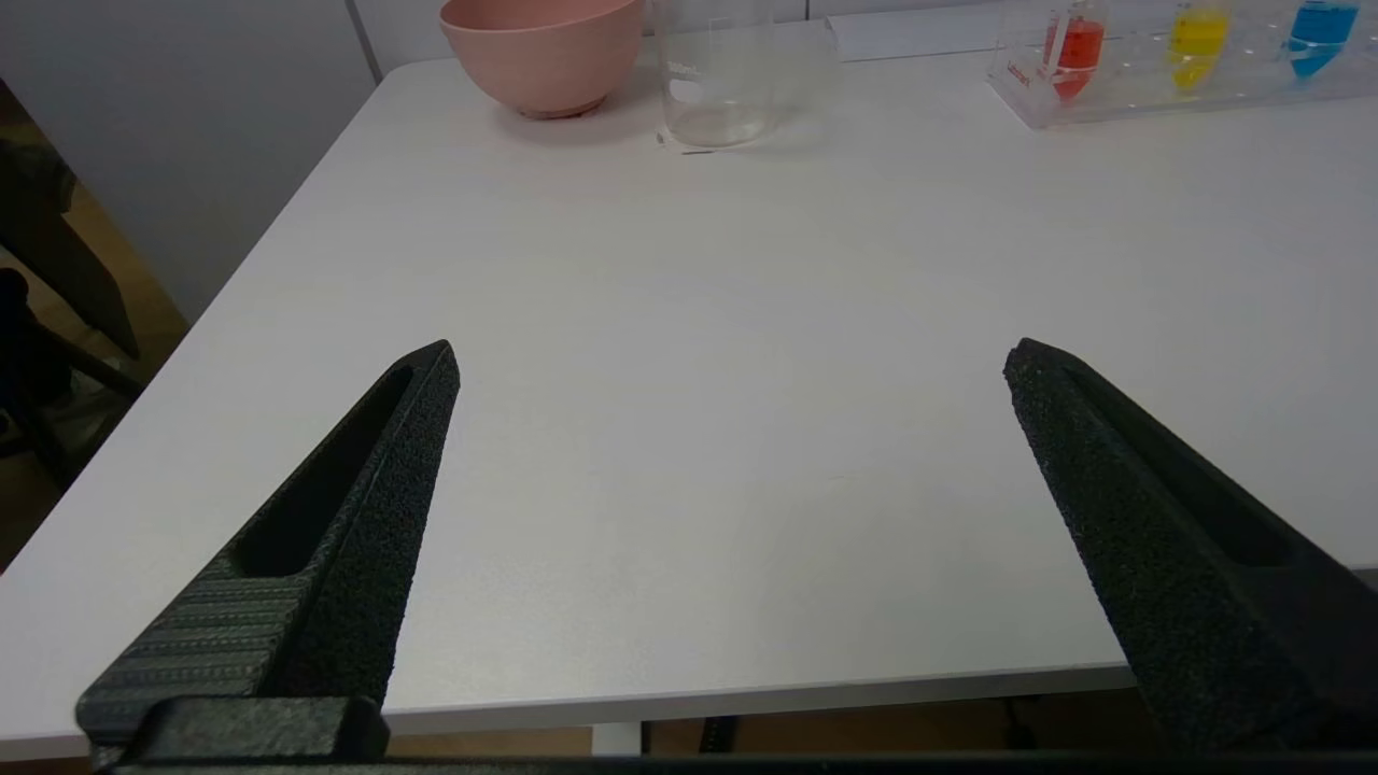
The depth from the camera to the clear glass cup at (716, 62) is 423 mm.
